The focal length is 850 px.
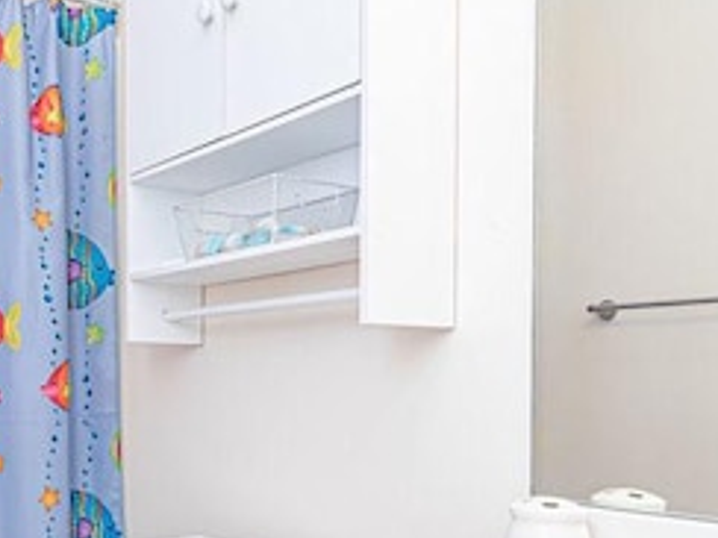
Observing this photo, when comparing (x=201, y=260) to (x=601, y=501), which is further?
(x=201, y=260)

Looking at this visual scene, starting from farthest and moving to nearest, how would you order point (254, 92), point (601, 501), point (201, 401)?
point (201, 401) > point (254, 92) > point (601, 501)

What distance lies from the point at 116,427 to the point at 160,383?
19cm

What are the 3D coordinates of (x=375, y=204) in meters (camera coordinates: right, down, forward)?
(0.01, -0.08, 1.18)

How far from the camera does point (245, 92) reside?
140 cm

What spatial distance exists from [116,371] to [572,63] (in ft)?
3.82

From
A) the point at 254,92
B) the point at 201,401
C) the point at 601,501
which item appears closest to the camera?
the point at 601,501

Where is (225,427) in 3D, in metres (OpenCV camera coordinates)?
(-0.26, 0.31, 1.63)

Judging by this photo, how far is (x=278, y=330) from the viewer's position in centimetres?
155

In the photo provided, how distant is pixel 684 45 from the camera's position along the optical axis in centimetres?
116

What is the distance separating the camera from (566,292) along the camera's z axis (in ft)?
3.92

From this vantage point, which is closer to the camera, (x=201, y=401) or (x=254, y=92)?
(x=254, y=92)

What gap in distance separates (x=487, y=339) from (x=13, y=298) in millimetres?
1027

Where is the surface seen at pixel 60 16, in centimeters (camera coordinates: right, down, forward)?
(-67, -57, 192)

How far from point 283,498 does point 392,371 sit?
340 millimetres

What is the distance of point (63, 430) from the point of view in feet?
5.80

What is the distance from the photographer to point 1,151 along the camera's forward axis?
5.79ft

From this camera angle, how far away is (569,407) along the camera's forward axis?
3.82 feet

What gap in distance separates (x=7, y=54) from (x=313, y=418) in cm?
104

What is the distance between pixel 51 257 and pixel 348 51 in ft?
2.96

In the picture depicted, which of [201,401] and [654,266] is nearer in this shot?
[654,266]

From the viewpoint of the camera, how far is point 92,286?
6.24 feet

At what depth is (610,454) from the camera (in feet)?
3.70
